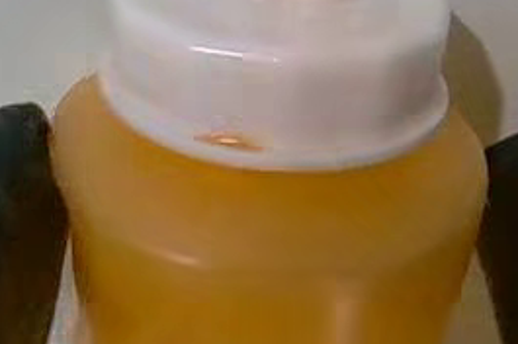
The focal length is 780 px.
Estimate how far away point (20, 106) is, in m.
0.091
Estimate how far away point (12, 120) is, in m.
0.087
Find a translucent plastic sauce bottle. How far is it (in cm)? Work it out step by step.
Location: (270, 167)
Edge pixels: (71, 208), (483, 178)
Apparent size = √((483 - 71)² + (208 - 178)²) = 413 px
True size ≈ 4.1 cm
Distance from the camera = focal length · true size / apparent size = 780 · 4.1 / 413 = 7.7 cm
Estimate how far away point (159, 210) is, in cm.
7.1
